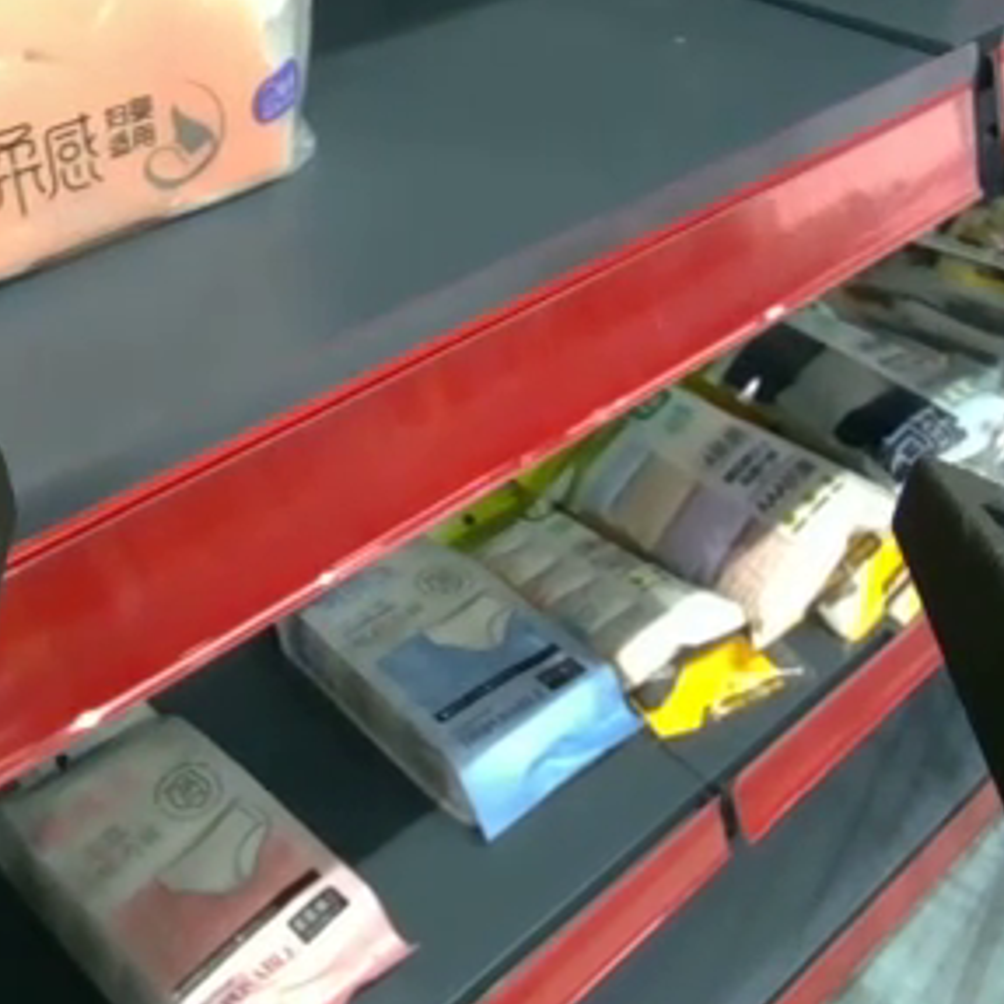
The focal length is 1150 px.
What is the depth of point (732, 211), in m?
0.32
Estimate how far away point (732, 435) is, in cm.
78.8
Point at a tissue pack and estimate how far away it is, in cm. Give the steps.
Position in the image: (460, 676)
Edge pixels: (387, 749), (530, 606)
Size in the image = √((530 - 387)² + (749 - 606)²) = 202 px
Real size ≈ 12.7 cm
Depth = focal length × real size / size in the image = 1150 × 12.7 / 202 = 72.3 cm
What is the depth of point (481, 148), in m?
0.34
